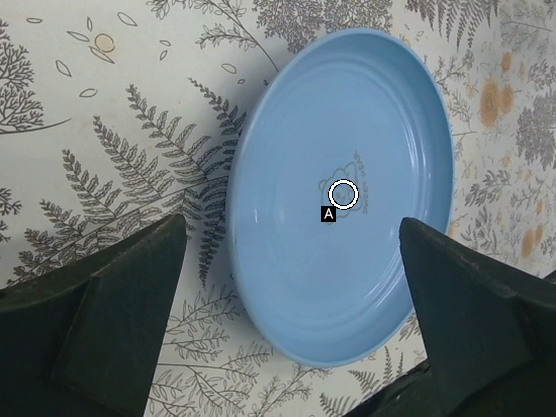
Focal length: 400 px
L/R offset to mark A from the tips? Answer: Right by 1.3in.
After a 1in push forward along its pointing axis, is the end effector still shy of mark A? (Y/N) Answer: Y.
